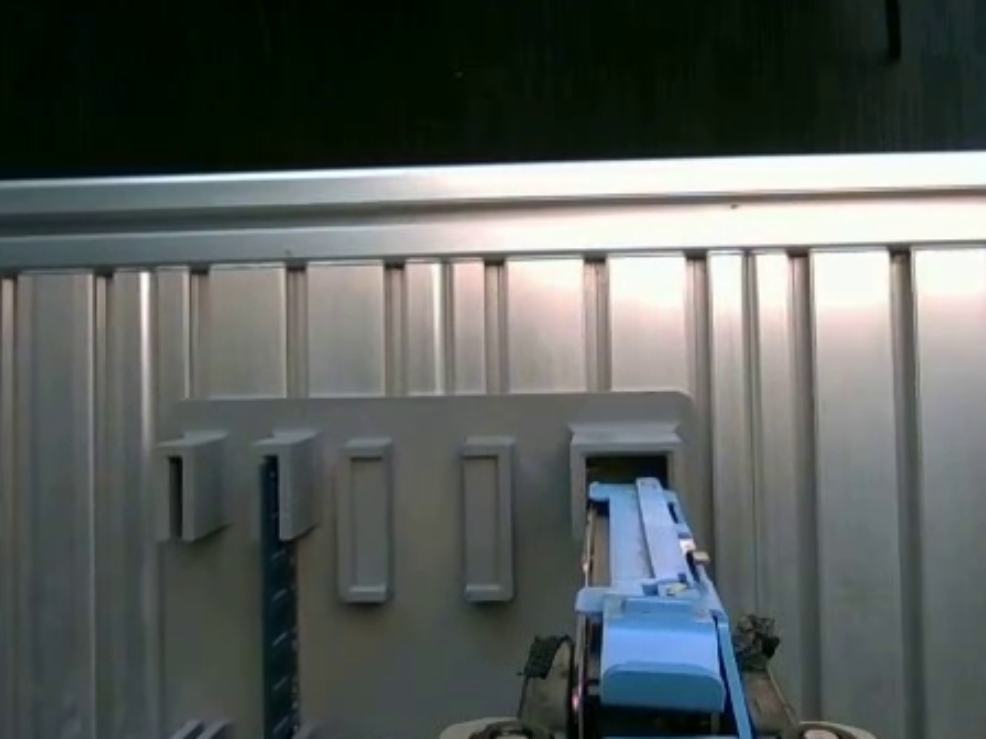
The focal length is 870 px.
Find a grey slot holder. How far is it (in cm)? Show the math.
Position in the image: (489, 456)
Opposite edges: (487, 438), (487, 601)
Size in the image = 601 - 438 = 163 px
True size ≈ 6.0 cm
Distance = focal length × true size / size in the image = 870 × 6.0 / 163 = 32.0 cm
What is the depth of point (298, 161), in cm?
114.2
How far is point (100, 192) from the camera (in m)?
0.340
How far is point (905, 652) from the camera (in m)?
0.334
